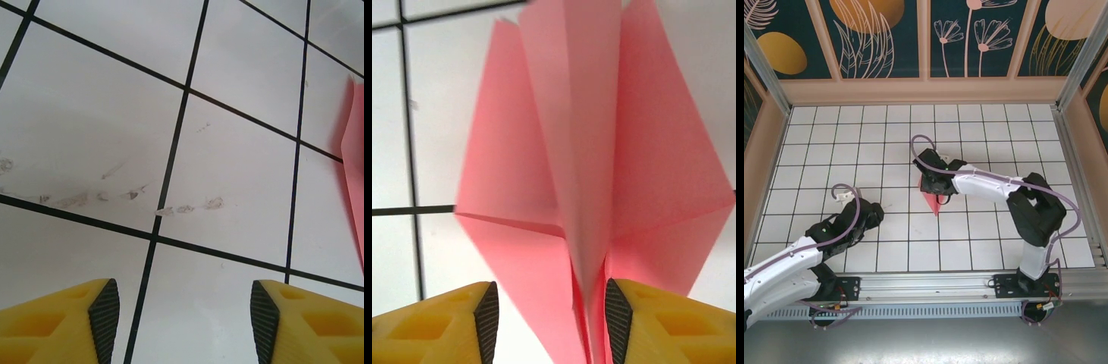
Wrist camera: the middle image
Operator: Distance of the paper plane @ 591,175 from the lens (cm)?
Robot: approx. 13.3 centimeters
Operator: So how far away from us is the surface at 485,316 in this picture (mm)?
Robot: approx. 77 millimeters
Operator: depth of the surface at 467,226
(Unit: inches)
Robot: approx. 6.0 inches
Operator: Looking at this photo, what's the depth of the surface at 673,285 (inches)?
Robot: approx. 5.3 inches
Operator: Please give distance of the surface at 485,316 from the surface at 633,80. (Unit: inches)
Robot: approx. 4.5 inches
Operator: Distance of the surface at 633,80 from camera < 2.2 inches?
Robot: no
